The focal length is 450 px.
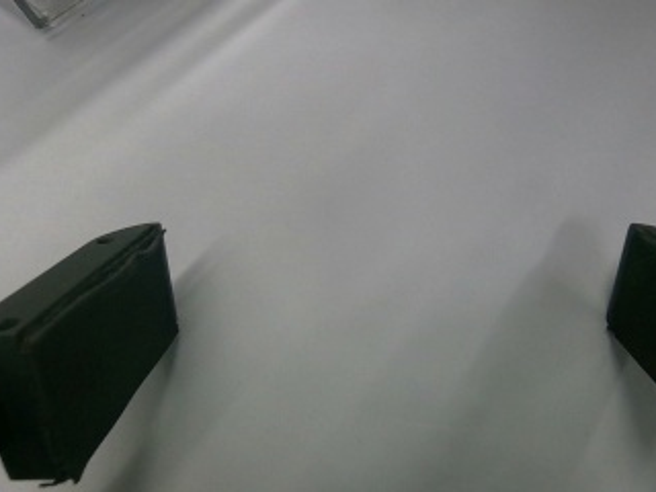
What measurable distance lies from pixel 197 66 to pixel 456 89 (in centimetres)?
7.2

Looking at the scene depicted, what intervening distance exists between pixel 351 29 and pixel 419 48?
0.02 meters

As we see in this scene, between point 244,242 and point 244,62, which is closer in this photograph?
point 244,242

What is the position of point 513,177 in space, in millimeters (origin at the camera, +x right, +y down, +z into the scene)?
(47, -17, 108)

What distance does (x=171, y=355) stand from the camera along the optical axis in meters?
0.10

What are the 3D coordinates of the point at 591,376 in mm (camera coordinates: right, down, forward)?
(55, 27, 89)

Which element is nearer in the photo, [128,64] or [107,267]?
[107,267]

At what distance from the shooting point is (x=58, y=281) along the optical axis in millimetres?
67

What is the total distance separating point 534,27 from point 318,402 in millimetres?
121

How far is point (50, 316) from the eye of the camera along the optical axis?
6.0 cm

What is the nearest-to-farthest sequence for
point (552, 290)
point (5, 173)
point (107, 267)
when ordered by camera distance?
point (107, 267)
point (552, 290)
point (5, 173)

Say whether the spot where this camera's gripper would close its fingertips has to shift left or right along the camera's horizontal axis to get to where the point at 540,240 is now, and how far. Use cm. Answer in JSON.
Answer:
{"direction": "right", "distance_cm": 3.1}

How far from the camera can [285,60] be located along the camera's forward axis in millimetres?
127

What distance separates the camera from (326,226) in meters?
0.11

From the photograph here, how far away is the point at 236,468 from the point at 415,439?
3.5 cm

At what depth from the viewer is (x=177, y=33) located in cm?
13.3

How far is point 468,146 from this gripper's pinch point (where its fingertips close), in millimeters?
33

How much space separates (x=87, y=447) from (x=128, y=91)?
9.5 cm

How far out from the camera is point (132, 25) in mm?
135

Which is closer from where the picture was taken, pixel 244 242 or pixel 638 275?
pixel 638 275

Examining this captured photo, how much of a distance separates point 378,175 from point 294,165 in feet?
0.07

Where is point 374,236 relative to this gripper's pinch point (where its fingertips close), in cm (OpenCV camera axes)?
(-0.8, -0.4, -0.6)

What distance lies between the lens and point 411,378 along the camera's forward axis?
0.09 metres

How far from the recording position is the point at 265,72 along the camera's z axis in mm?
125

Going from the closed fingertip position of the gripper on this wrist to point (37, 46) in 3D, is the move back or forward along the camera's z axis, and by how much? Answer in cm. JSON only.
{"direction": "forward", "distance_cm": 2.3}

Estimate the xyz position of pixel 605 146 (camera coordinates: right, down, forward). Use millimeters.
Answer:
(72, -26, 110)

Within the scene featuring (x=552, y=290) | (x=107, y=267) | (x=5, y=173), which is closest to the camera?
(x=107, y=267)
